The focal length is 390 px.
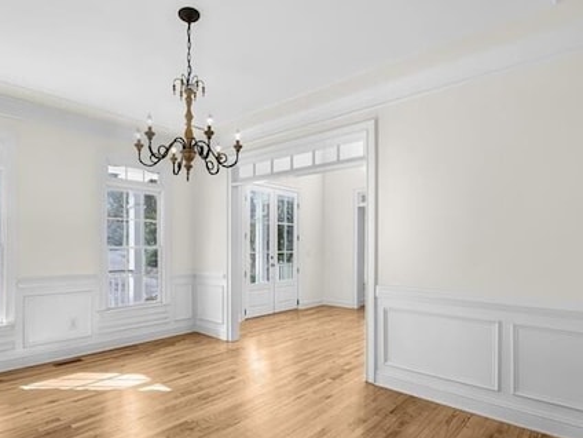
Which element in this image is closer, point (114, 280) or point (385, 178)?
point (385, 178)

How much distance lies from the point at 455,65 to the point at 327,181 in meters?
5.04

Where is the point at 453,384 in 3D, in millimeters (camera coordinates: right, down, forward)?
(1314, 1381, 3380)

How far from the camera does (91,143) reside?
14.8ft

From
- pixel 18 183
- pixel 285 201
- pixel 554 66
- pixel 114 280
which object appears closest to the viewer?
pixel 554 66

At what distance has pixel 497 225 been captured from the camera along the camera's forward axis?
3252 mm

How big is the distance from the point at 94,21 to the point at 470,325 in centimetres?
362

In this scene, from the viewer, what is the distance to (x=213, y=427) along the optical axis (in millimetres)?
2722

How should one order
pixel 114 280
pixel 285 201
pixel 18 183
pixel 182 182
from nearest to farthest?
pixel 18 183 < pixel 114 280 < pixel 182 182 < pixel 285 201

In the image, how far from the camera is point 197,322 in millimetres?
5645

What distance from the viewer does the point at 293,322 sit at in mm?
6456

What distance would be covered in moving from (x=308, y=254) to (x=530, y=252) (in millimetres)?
5160

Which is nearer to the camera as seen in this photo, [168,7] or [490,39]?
[168,7]

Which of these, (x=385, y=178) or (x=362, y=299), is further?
(x=362, y=299)

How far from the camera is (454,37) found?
10.1 feet

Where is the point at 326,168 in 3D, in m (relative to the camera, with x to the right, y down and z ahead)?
(0.35, -0.54, 4.36)

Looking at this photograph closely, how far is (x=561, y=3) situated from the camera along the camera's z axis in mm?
2736

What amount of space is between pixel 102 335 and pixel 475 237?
4.15 metres

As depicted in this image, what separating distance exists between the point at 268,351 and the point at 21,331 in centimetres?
279

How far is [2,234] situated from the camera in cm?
372

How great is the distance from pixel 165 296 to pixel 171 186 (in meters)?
1.56

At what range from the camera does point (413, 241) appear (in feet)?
12.0

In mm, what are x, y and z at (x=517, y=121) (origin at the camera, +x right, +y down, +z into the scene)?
(1658, -714, 3209)
